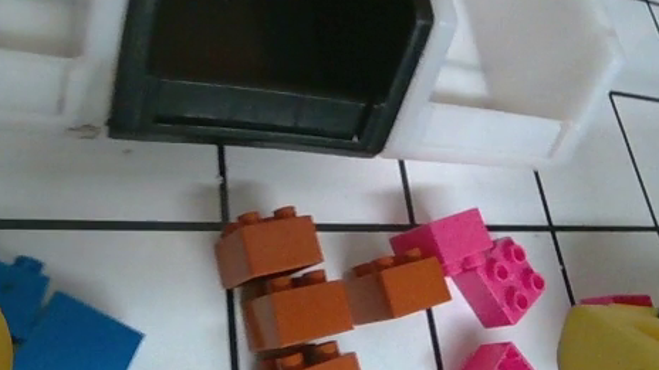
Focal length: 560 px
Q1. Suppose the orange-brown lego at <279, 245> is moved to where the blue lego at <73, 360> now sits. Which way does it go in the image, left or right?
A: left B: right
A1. A

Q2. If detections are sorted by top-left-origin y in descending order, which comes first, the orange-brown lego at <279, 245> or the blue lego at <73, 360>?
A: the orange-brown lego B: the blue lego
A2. B

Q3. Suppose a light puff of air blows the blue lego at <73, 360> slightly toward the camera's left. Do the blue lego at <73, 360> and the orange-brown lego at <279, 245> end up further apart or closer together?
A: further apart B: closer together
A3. A

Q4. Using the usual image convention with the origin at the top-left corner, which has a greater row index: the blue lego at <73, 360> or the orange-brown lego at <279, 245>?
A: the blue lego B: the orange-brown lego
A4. A

